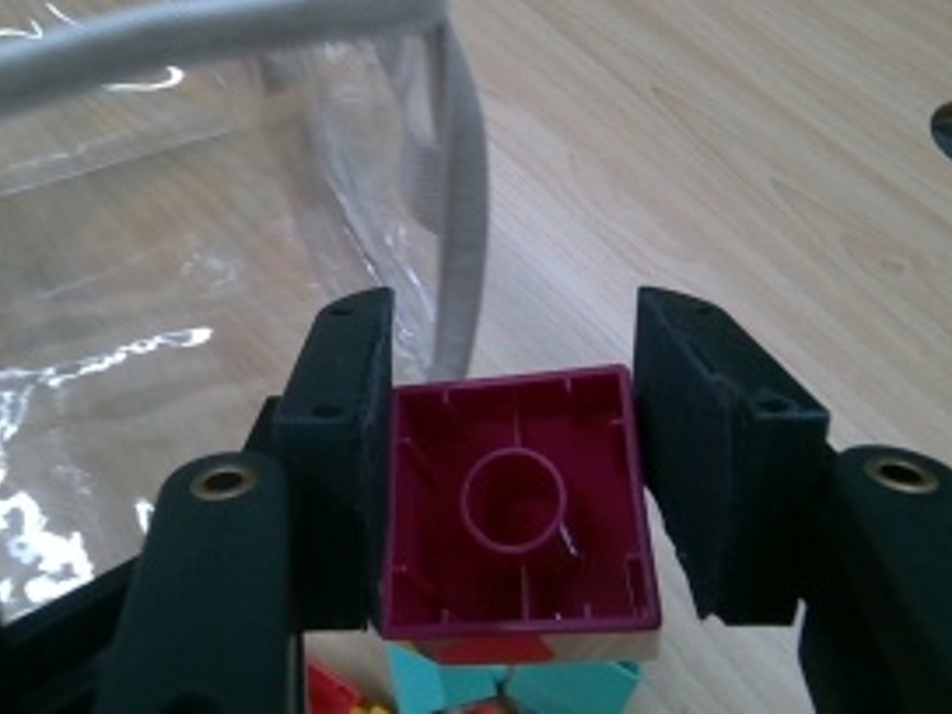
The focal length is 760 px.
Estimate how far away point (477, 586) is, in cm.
9.3
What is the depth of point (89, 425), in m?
0.285
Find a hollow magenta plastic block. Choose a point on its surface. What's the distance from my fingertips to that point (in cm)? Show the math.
Where the fingertips would meet: at (510, 338), depth: about 11.2 cm
Hollow magenta plastic block: at (519, 582), depth: about 9.1 cm
Forward = object depth - fingertip depth = 9.1 - 11.2 = -2.1 cm
Right of the fingertips: about -0.1 cm
Down from the fingertips: about 2.8 cm
Straight-line distance = sqrt(forward^2 + right^2 + down^2) = sqrt((-2.1)^2 + (-0.1)^2 + 2.8^2) = 3.5 cm
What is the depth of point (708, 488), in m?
0.077
